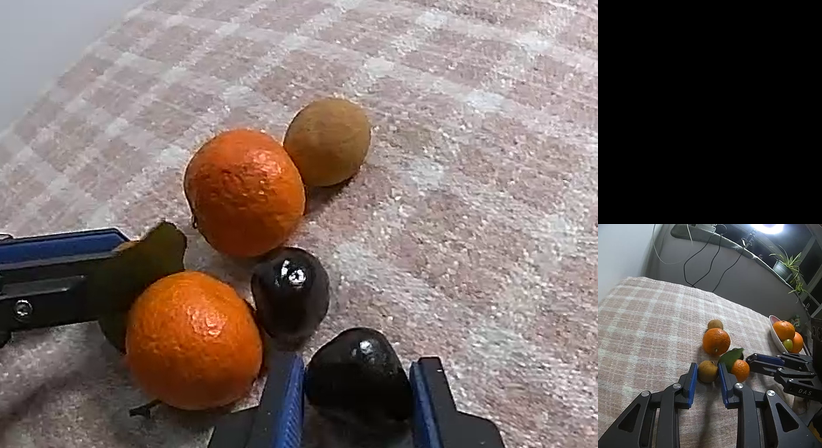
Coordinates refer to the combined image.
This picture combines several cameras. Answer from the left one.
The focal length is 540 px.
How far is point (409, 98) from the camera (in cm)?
19.3
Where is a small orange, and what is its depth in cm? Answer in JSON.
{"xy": [194, 340], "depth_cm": 12.5}
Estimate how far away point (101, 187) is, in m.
0.210
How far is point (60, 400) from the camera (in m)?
0.152
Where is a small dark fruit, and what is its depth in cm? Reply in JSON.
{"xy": [360, 383], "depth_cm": 11.4}
